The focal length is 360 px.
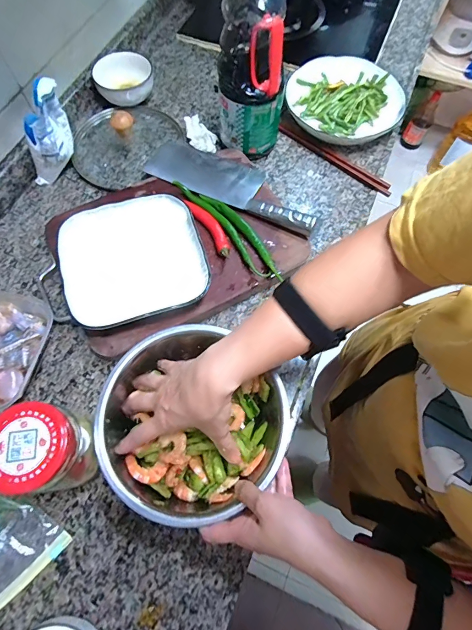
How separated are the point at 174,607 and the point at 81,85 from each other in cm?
84.8

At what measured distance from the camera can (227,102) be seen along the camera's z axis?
1.893ft

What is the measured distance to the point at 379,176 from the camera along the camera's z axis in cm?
66.1

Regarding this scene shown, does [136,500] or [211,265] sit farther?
[211,265]

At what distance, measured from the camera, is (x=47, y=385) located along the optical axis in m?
0.504

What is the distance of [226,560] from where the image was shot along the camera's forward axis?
0.427m

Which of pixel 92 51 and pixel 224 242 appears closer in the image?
pixel 224 242

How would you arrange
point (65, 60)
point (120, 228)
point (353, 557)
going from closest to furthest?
point (353, 557), point (120, 228), point (65, 60)

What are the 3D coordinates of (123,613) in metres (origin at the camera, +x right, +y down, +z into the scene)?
(-0.128, 0.336, 0.405)

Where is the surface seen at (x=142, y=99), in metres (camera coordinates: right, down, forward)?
(-0.183, -0.422, 0.704)

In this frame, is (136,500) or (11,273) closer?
(136,500)

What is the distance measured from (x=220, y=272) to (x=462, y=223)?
356 millimetres

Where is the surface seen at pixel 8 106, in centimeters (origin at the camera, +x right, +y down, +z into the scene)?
(-36.9, -33.8, 58.3)

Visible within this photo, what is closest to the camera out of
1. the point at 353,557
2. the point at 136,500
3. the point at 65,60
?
the point at 353,557

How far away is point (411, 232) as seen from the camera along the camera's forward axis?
0.270 meters

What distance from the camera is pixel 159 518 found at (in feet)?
1.251

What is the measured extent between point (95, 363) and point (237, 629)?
100.8 cm

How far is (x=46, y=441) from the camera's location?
13.76 inches

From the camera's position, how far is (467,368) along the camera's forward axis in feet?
0.852

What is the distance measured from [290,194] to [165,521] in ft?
1.756

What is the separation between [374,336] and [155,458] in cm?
37.6

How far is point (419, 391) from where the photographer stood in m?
0.365

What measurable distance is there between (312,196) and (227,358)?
0.424 meters
